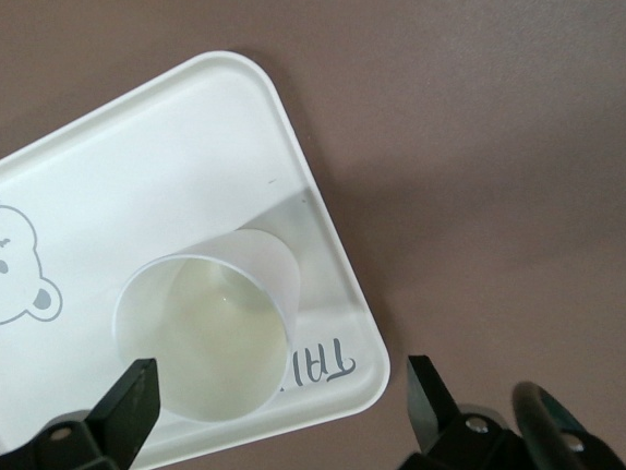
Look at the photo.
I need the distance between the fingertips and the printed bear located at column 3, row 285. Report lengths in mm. 227
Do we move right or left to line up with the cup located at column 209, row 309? left
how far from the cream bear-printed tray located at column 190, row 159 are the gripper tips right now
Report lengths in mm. 132
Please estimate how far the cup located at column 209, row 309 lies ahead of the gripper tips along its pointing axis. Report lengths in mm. 83
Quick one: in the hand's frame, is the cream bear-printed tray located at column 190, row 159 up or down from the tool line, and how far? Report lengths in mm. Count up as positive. 79
